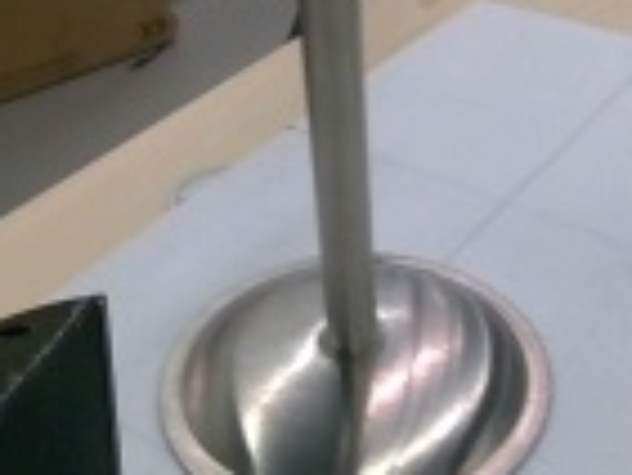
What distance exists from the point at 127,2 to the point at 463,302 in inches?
67.36

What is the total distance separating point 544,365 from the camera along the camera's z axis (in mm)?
369

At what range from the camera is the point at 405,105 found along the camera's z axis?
542mm

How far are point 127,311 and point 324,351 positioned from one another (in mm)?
93

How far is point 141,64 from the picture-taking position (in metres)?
2.017

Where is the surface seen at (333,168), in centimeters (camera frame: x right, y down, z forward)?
(0.6, -2.2, 32.0)

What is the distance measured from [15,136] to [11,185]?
0.163 m

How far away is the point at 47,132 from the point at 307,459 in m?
1.587

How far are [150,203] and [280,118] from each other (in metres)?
0.100

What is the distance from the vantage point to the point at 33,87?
1.944 m

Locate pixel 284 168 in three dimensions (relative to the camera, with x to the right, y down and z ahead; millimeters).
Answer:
(-15, -34, 497)

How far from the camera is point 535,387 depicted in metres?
0.360

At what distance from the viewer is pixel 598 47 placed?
1.934 ft

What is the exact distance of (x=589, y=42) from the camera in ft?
1.947

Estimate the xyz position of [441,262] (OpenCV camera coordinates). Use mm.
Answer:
(56, 11, 427)

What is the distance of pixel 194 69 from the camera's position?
6.546 ft

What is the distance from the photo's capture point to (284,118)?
0.562 meters

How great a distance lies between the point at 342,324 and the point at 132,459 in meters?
0.090
